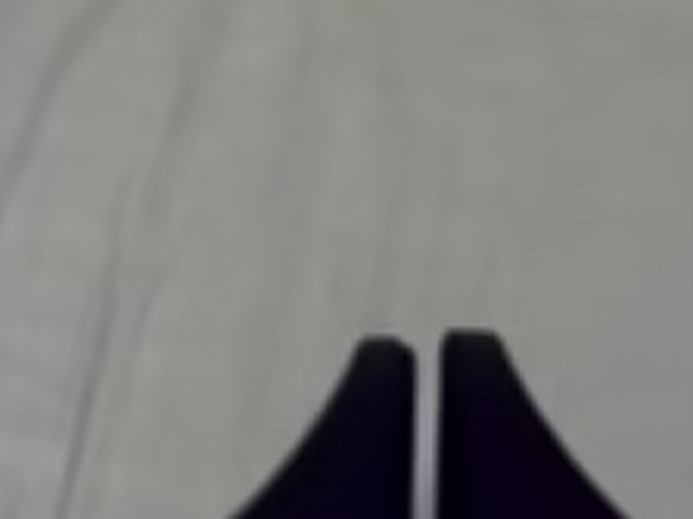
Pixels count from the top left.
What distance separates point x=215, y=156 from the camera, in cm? 28.4 centimeters.
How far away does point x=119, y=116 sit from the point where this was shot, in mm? 291 millimeters.
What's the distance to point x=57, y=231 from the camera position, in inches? 11.1 inches.
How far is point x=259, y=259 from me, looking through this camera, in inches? 10.7 inches.
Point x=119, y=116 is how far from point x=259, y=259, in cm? 5.3 centimeters.
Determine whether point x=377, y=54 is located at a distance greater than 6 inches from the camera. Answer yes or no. Yes.
